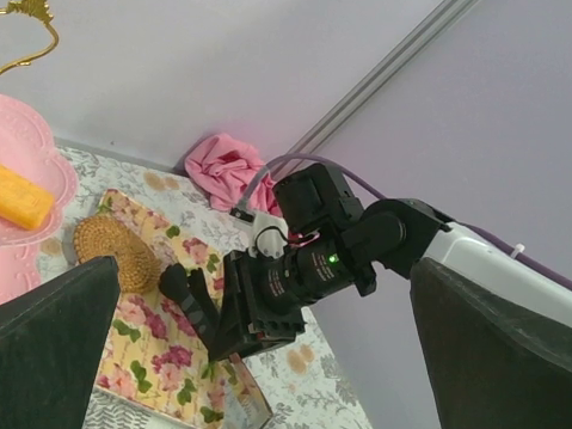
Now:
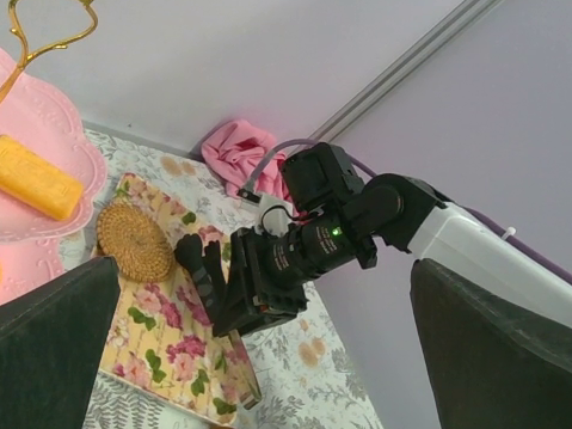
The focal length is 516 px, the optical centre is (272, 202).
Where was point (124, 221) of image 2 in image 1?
[102, 233]
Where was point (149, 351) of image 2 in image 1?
[134, 363]
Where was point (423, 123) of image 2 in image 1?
[401, 129]
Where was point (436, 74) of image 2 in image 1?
[411, 81]
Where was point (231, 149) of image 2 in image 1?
[213, 163]
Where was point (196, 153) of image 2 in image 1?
[180, 168]
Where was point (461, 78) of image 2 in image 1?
[436, 84]
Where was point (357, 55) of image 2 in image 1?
[333, 66]
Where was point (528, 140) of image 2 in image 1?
[503, 141]
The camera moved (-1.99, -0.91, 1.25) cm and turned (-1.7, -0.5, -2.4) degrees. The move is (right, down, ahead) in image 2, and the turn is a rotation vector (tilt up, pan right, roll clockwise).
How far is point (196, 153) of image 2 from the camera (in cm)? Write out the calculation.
Same point in image 1: (180, 168)
Lens distortion: small
Corrected for the turn = (180, 168) rotated by (1.7, 0.5, 2.4) degrees = (186, 149)
Parallax in x = 186 - 196 = -10 px
Pixels from centre = 186 - 272 = -86 px
Depth = (focal length · move right - pixels from centre · move ahead) / parallax = (516 · (-1.99) - (-86) · 1.25) / (-10) = (-1026.84 - (-107.5)) / (-10) = -919.34 / (-10) = 91.9 cm
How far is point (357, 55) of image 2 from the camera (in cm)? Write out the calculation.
Same point in image 1: (333, 66)
Lens distortion: small
Corrected for the turn = (333, 66) rotated by (1.7, 0.5, 2.4) degrees = (344, 52)
Parallax in x = 344 - 357 = -13 px
Pixels from centre = 344 - 272 = 72 px
Depth = (focal length · move right - pixels from centre · move ahead) / parallax = (516 · (-1.99) - 72 · 1.25) / (-13) = (-1026.84 - 90) / (-13) = -1116.84 / (-13) = 85.9 cm
